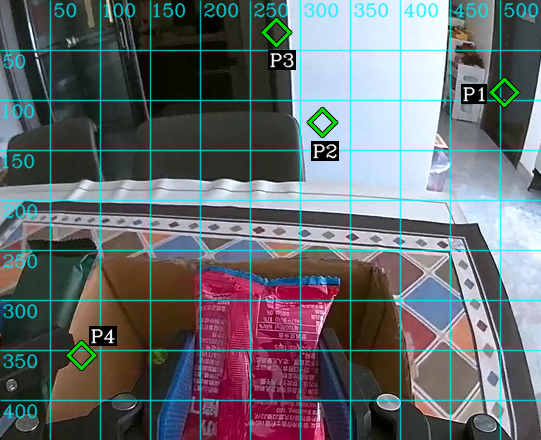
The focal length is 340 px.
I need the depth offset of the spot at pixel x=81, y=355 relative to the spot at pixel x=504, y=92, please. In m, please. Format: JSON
{"value_m": -2.31}
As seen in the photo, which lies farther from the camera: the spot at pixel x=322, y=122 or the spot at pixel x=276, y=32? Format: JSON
{"value": "spot at pixel x=322, y=122"}
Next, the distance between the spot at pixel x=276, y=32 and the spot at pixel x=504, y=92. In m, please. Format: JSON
{"value_m": 2.71}
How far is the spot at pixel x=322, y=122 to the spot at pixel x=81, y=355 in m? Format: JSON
{"value_m": 1.26}
